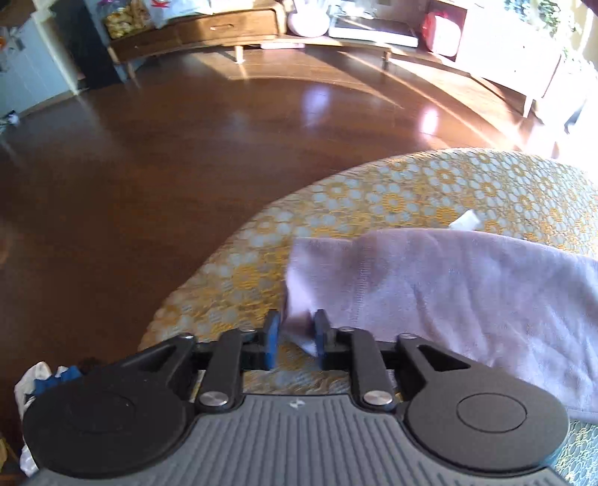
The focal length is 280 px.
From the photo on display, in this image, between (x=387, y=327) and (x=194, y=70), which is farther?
(x=194, y=70)

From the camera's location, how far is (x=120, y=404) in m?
0.050

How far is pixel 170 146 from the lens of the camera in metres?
0.981

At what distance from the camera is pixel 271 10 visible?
0.924 meters

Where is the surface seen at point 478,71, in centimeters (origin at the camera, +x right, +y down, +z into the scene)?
(84.4, -82.8, 89.5)

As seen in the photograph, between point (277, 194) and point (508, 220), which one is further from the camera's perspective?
point (277, 194)

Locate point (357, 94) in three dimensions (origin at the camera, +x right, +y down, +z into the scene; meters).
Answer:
(0.257, -0.663, 1.046)

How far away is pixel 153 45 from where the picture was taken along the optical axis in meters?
1.142

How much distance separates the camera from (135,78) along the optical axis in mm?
1418

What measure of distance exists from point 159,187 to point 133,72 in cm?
132.9

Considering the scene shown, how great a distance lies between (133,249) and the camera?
0.762m

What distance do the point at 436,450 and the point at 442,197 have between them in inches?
8.41

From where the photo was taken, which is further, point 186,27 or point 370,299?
point 186,27

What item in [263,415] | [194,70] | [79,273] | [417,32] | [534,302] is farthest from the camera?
[194,70]

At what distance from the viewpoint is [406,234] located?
0.540 ft

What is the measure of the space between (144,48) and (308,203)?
5.795 feet

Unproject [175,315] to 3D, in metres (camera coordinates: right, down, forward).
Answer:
(-0.088, 0.048, 0.185)

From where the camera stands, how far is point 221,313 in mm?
184

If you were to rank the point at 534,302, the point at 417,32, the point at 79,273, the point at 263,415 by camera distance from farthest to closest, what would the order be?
the point at 417,32, the point at 79,273, the point at 534,302, the point at 263,415

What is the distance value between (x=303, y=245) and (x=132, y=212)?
2.890 feet

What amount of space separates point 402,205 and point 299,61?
1.383 meters

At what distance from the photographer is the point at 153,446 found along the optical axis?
1.58 inches

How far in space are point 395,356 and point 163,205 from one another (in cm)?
90.1
